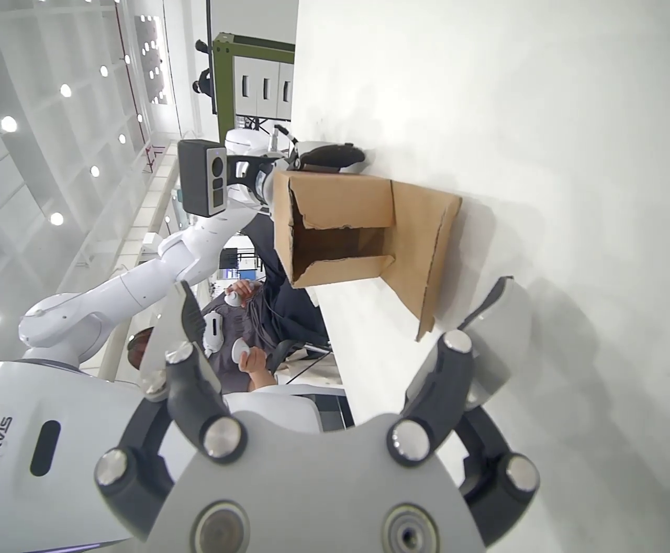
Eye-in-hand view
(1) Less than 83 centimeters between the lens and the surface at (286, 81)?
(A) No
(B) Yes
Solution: A
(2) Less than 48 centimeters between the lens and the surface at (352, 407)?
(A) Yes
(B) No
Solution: A
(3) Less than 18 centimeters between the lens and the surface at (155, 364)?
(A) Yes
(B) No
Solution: A
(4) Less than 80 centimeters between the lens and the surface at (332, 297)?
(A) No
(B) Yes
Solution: B
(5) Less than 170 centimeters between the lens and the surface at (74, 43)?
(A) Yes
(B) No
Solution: B
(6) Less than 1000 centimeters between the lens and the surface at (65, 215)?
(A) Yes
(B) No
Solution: A
